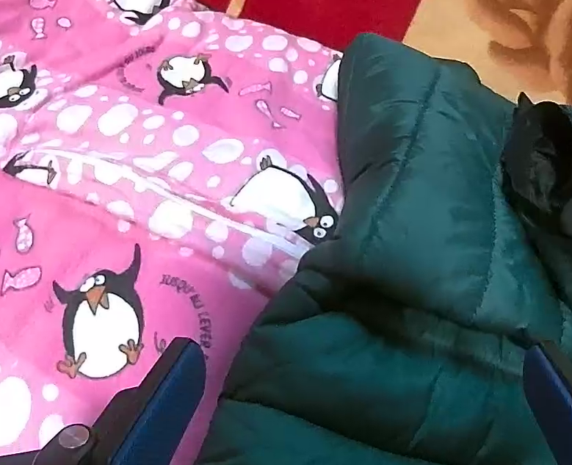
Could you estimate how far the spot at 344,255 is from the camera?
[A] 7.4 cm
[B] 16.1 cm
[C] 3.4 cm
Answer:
[B]
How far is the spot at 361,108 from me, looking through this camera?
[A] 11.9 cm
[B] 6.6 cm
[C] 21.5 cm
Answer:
[C]
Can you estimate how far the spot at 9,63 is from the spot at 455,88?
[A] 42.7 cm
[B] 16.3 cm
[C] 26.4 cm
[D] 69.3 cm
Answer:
[C]
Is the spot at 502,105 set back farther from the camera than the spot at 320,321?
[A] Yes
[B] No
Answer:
[A]
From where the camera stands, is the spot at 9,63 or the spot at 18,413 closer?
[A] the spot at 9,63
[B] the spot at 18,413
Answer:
[B]
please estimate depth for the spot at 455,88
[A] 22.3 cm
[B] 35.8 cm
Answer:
[A]
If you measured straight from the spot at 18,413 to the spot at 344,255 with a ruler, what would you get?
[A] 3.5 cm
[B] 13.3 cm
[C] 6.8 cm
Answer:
[B]
